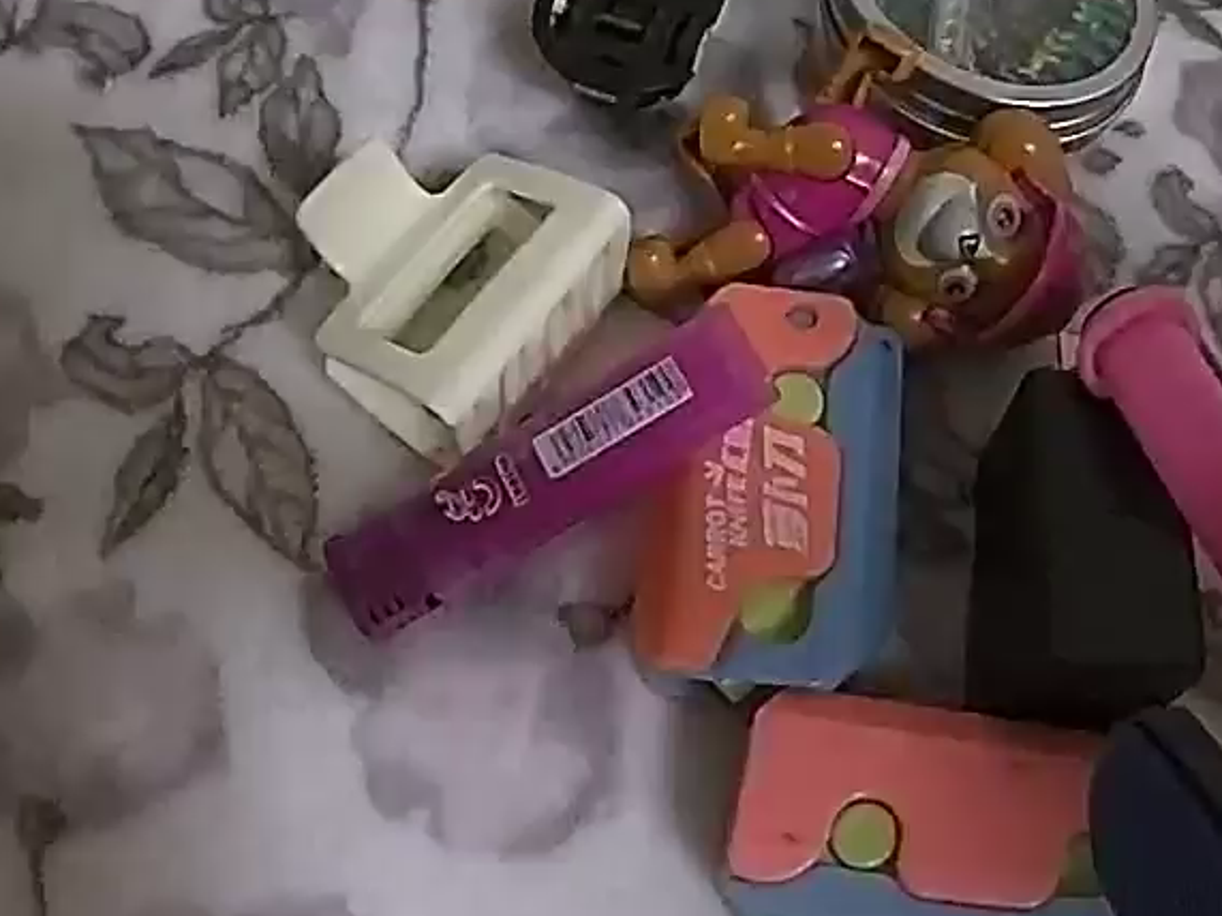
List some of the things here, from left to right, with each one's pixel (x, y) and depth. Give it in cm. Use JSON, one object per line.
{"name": "purple tube", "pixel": [593, 450], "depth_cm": 20.6}
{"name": "orange and blue box", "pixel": [769, 561], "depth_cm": 20.2}
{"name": "brown puppy toy", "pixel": [974, 240], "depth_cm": 21.2}
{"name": "black block", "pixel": [1086, 606], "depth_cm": 17.6}

